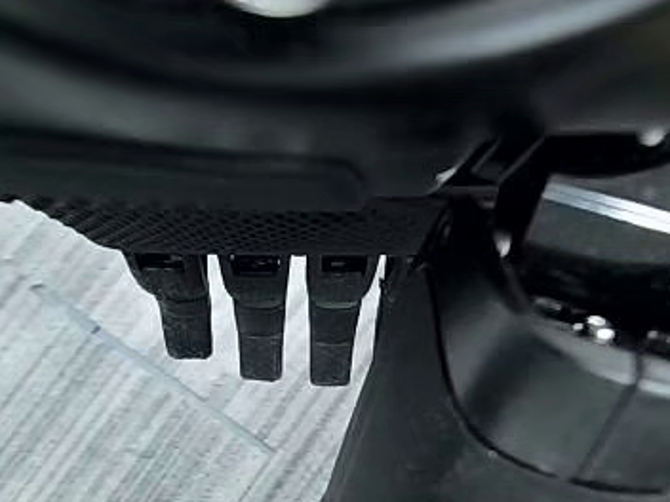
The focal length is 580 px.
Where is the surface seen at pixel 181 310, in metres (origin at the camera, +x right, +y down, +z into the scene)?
(-0.044, 0.017, 0.163)

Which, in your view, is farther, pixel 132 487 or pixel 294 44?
pixel 132 487

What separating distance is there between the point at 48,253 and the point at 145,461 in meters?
0.232

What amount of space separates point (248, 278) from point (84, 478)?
0.488m

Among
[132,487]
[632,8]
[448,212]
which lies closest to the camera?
[632,8]

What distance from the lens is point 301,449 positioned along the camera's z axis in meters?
0.559

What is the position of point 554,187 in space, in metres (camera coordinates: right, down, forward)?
(0.022, -0.006, 0.060)

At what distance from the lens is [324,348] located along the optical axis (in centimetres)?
18.1

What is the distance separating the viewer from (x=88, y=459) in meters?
0.532

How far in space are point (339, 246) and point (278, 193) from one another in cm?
3.2

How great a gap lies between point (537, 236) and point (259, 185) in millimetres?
29

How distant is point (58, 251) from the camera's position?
58.9cm

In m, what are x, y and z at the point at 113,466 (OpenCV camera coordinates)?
(-0.218, 0.210, 0.533)

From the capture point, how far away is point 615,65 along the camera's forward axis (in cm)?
5.1

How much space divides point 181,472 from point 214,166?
0.549m

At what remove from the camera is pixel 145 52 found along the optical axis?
5.0 centimetres

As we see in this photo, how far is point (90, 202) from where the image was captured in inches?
2.93

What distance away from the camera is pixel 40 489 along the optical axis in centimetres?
51.8

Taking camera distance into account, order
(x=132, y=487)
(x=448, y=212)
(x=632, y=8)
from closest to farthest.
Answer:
(x=632, y=8), (x=448, y=212), (x=132, y=487)

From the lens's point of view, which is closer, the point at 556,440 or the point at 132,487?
the point at 556,440

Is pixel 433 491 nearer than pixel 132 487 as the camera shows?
Yes

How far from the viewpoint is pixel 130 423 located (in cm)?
54.8

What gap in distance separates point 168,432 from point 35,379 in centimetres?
14.1
